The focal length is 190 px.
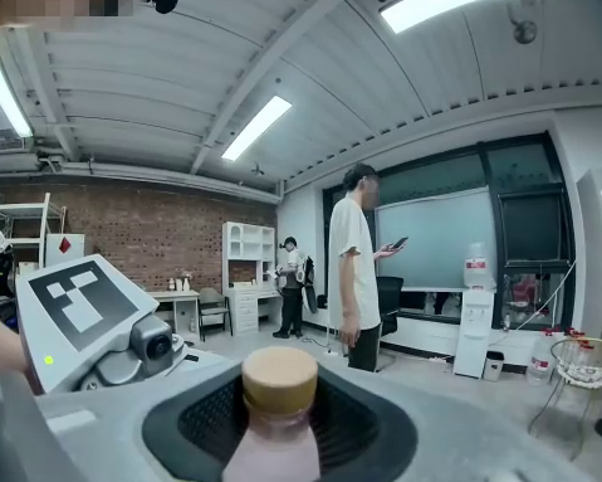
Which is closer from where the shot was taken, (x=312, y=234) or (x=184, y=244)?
(x=184, y=244)

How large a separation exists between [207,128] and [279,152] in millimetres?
1118

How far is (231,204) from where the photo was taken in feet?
11.318

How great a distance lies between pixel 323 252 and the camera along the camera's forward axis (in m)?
3.401

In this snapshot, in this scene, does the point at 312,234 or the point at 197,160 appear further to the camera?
the point at 312,234

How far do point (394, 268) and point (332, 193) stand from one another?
5.820ft

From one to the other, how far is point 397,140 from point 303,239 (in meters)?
2.164

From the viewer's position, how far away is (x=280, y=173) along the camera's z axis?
3.504m

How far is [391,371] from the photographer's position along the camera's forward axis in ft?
5.155

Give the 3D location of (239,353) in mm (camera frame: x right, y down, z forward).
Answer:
(-756, 1380, 2023)

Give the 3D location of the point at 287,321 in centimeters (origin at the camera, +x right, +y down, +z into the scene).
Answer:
(-19.9, 120.7, 268.0)

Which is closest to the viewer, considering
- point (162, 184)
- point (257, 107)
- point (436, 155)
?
point (257, 107)

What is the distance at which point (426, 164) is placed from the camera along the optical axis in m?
2.369

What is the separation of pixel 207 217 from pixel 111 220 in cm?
156.0

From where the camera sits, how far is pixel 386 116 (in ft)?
6.784

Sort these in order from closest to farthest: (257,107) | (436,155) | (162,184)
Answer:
(257,107) → (436,155) → (162,184)

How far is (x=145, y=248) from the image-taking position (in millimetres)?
2347

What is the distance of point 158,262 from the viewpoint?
2.465 m

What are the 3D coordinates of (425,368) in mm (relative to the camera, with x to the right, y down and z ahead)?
(1342, 1274, 1547)

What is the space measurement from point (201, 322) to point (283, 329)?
126.9 centimetres

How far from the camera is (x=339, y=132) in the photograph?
2.437 meters

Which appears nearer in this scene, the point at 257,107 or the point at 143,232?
the point at 257,107

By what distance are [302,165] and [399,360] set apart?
10.563 ft
